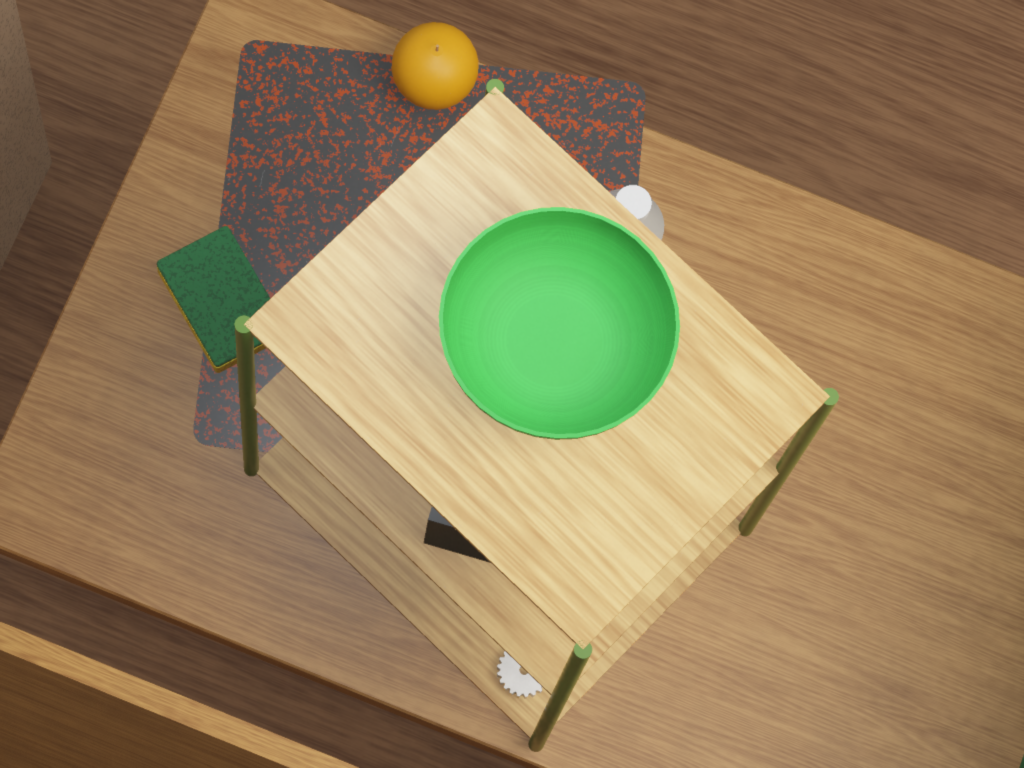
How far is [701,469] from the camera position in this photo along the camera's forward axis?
83.49 inches

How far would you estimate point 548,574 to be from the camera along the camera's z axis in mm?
2091

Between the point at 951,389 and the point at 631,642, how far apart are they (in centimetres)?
37.3

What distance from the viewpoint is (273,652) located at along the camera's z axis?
248.6 cm

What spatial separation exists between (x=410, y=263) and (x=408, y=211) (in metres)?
0.041

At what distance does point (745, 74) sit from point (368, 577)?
1.241 metres

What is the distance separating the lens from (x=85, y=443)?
99.41 inches

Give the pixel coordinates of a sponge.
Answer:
[214, 292]

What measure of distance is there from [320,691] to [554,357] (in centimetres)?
124.3

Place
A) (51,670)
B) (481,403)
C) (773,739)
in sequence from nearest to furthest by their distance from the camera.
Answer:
(481,403) < (51,670) < (773,739)

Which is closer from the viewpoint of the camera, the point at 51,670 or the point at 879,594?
the point at 51,670

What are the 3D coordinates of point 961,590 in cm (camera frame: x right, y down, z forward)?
(39.3, 18.0, 254.5)

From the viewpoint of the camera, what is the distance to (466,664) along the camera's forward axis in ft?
8.166

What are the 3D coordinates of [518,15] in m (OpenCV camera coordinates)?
(0.008, -0.448, 3.543)

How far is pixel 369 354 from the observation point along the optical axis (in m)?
2.127

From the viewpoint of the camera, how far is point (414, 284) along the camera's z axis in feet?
7.036

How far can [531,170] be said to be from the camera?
2.176 metres

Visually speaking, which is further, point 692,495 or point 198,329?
point 198,329
